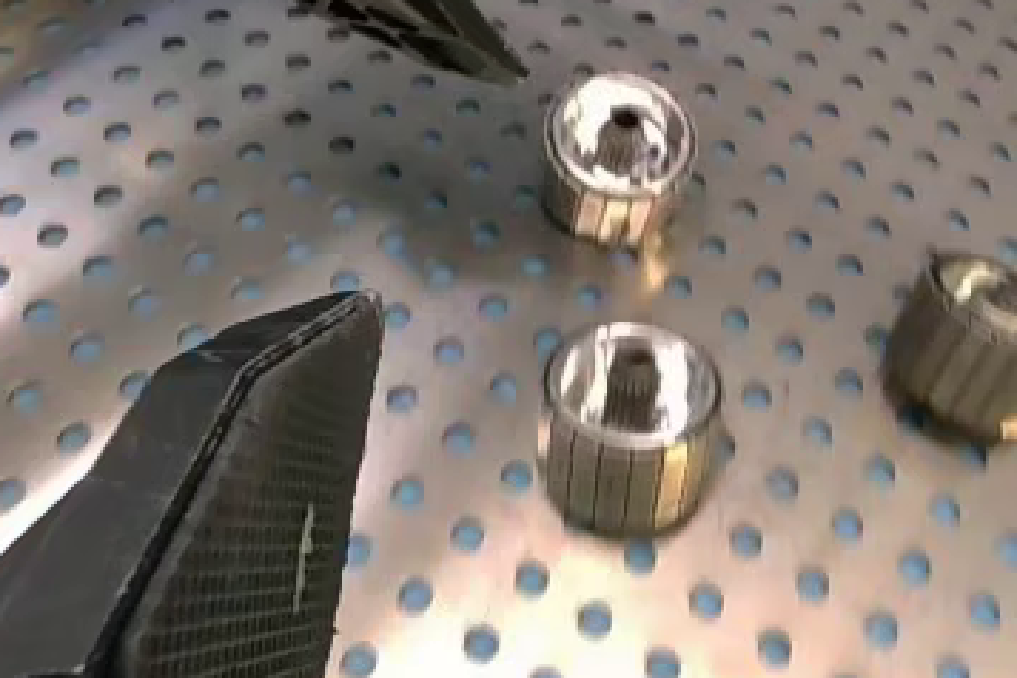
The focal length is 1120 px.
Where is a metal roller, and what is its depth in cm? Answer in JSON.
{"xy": [984, 343], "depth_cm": 23.0}
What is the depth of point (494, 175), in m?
0.273
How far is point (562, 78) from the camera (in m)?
0.298
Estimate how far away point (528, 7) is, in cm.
31.7
